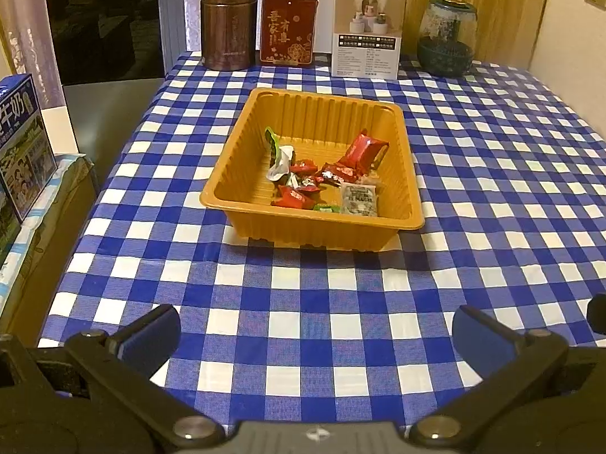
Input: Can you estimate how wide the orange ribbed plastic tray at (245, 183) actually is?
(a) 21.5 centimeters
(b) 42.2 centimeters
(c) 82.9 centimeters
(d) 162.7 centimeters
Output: a
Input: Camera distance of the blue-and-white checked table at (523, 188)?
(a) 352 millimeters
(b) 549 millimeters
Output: b
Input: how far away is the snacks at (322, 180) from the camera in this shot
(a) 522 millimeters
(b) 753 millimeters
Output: a
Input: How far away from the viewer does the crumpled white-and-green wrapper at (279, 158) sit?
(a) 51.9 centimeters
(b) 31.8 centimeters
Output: a
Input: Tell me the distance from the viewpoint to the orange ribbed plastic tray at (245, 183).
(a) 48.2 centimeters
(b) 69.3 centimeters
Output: a
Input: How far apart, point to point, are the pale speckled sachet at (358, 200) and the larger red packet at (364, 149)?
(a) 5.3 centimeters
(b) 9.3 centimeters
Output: b
